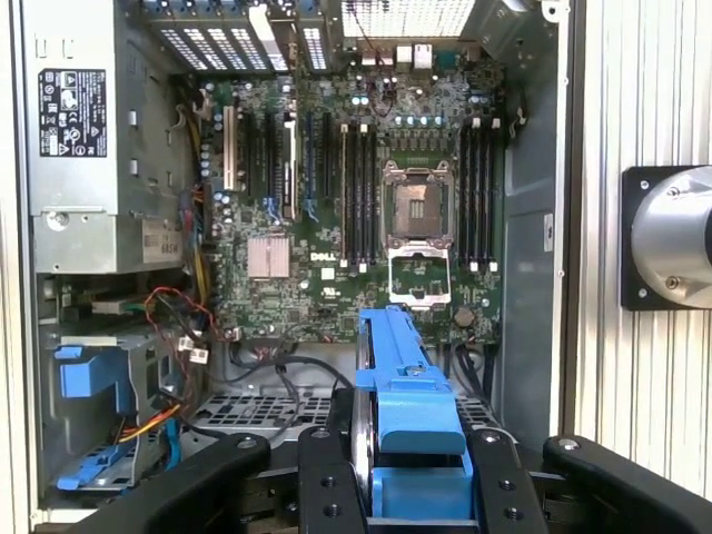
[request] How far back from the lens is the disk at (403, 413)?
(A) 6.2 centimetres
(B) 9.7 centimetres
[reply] B
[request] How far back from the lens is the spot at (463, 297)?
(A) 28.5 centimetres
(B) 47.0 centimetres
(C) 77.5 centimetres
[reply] B
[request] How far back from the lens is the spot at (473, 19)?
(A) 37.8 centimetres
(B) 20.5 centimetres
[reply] A
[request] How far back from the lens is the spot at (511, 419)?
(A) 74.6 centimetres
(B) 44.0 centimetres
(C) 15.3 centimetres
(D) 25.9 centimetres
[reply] B
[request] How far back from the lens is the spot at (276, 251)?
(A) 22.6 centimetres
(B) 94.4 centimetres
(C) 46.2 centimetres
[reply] C
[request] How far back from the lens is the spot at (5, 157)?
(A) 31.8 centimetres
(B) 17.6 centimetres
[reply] A
